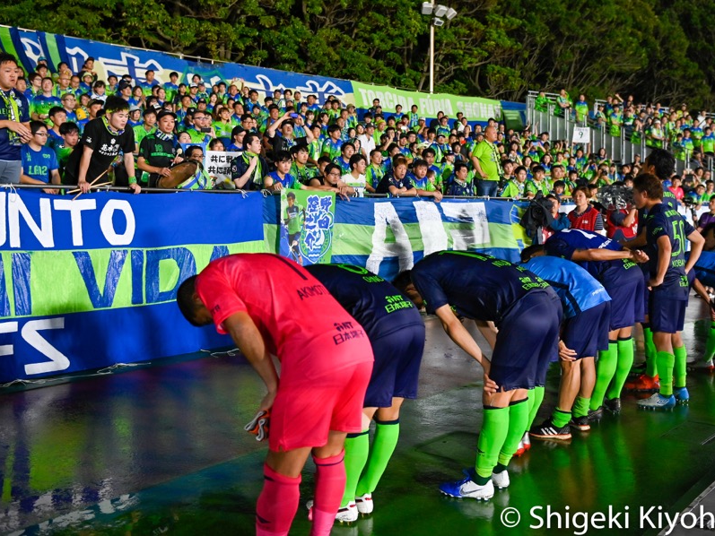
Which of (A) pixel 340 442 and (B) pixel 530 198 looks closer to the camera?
(A) pixel 340 442

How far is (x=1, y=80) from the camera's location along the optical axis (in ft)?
25.2

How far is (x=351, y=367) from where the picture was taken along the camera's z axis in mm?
3809

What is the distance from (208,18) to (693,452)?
20799 millimetres

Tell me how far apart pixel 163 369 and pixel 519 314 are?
4.55m

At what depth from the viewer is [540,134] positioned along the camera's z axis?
25.1 m

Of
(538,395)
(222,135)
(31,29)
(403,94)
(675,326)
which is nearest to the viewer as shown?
(538,395)

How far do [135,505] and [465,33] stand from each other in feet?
103

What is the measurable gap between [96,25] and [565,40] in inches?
994

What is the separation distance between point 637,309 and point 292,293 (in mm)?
5311

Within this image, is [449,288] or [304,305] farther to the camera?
[449,288]

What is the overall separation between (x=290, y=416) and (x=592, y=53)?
4072 cm

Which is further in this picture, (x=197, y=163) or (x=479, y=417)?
(x=197, y=163)

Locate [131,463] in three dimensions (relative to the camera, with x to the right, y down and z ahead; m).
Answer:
(-1.56, 1.35, 5.63)

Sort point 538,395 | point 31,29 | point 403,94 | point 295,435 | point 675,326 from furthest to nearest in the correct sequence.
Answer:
point 403,94 → point 31,29 → point 675,326 → point 538,395 → point 295,435

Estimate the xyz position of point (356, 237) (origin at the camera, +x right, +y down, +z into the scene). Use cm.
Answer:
(-1, -42, 1138)

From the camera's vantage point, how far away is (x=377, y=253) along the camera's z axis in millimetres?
11751

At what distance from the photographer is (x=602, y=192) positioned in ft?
39.7

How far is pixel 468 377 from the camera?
28.5ft

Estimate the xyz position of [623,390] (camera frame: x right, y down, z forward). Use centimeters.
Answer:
(277, 128, 856)

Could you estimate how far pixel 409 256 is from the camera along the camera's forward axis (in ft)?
40.3

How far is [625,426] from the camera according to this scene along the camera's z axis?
23.4 ft

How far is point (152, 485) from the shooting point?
5243 mm
